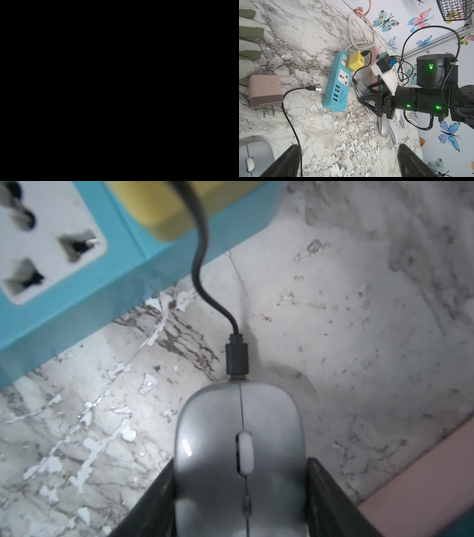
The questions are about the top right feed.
The approach depth from the fingertips to the yellow cube charger at x=356, y=60 is about 9 inches.
Distance from the fingertips to the turquoise plastic power strip at x=337, y=90: 8 inches.
The off-center distance of the yellow cube charger at x=356, y=60 from the gripper centerline is 1 inch to the right.
